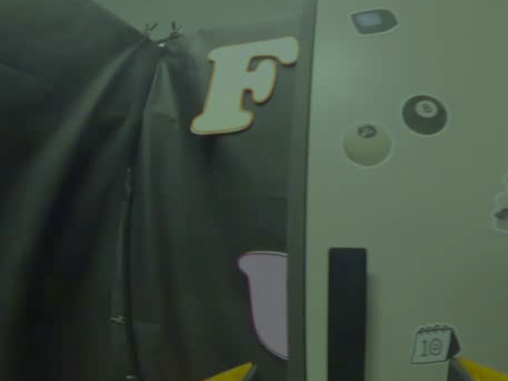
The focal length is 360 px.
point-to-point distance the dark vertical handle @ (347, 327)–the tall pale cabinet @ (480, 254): 13.7 cm
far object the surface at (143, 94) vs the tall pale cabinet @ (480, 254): the surface at (143, 94)
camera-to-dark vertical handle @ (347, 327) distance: 27.3 cm
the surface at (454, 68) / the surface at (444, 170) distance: 13.3 cm
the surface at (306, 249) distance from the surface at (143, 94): 102.0 cm
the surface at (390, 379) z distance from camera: 25.9 cm
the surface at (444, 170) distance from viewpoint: 29.2 cm
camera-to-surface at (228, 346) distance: 90.5 cm
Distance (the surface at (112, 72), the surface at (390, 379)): 112.6 cm
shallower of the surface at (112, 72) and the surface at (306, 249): the surface at (306, 249)
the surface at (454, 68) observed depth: 31.4 cm
